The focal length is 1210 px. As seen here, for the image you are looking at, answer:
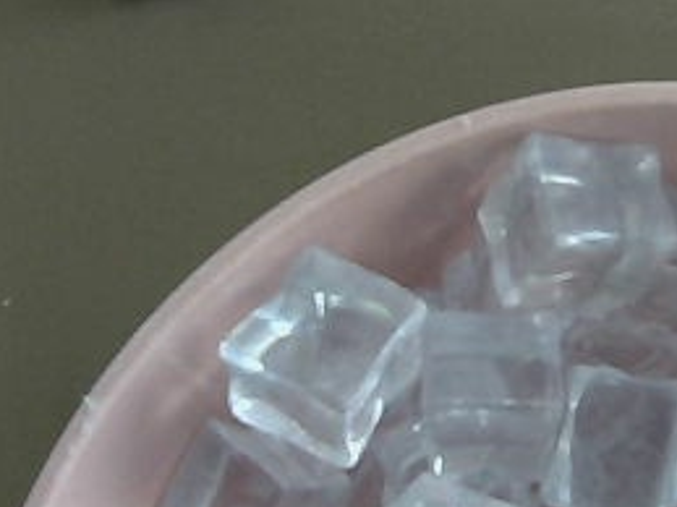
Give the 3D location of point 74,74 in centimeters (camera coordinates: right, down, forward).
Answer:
(-6.2, -4.2, 30.1)

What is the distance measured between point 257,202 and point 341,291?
10.2cm

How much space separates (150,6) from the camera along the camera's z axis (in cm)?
30.1

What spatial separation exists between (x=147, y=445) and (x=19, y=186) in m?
0.122

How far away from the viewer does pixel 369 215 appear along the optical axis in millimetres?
187

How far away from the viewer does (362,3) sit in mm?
291

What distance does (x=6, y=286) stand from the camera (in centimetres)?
29.5

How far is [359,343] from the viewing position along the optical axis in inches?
7.55

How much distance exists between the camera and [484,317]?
0.195m

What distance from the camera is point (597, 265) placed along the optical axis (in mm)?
191

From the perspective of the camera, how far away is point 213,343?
0.627 feet

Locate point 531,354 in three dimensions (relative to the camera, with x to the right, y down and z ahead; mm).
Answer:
(31, 17, 195)

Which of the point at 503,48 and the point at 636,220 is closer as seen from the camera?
the point at 636,220

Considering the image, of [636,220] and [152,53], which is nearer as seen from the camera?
[636,220]

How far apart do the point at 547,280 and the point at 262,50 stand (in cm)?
12.5

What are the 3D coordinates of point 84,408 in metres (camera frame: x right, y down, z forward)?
(-0.035, 0.022, 0.178)

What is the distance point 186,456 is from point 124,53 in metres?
0.126

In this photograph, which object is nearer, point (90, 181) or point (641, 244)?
point (641, 244)

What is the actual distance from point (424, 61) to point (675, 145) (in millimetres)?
110

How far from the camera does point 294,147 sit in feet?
0.945

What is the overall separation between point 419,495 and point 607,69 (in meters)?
0.122
